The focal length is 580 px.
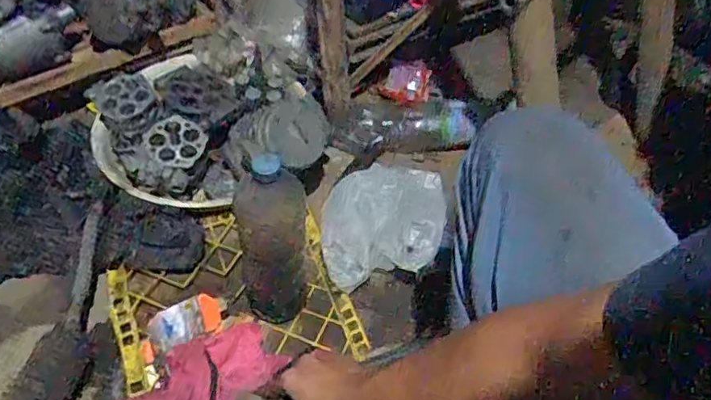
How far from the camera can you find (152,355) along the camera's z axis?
80.1cm

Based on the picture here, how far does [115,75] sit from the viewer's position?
0.988m

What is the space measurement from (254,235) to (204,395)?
0.852ft

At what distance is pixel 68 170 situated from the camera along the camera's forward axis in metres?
0.934

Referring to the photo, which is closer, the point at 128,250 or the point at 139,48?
the point at 128,250

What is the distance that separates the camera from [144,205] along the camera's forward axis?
0.894m

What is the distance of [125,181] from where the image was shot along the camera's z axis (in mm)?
918

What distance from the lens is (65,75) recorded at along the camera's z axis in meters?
0.992

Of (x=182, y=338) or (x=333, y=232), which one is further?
(x=333, y=232)

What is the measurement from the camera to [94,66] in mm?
1042

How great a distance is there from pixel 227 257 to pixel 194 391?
0.213 meters

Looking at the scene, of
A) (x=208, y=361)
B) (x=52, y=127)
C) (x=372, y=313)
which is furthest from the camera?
(x=52, y=127)

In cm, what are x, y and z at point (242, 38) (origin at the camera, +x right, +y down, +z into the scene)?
(-19.6, -28.1, 101.6)

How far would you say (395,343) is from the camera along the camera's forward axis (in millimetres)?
802

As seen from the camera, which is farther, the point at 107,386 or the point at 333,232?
the point at 333,232

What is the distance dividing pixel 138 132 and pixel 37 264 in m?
0.245

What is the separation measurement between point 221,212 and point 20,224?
0.934 ft

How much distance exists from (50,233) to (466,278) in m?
0.644

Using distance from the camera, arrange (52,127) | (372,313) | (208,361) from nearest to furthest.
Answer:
(208,361)
(372,313)
(52,127)

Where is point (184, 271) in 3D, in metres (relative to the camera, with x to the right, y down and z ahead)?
(-0.252, 0.106, 0.869)

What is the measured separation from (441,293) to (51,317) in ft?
1.794

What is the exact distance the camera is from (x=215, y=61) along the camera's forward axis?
3.513 ft

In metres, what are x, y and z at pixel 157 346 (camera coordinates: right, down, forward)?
(-0.270, 0.200, 0.805)
